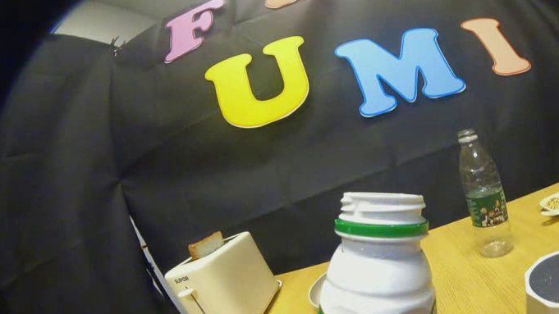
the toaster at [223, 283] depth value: 36.0 cm
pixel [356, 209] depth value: 8.6 cm
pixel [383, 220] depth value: 8.0 cm
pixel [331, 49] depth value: 79.0 cm
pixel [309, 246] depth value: 71.6 cm
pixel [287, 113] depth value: 78.7 cm
